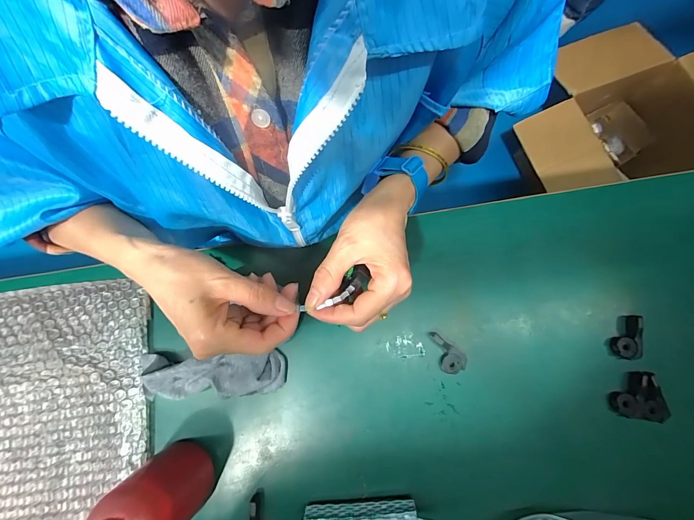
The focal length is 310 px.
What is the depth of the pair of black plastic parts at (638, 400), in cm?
30.8
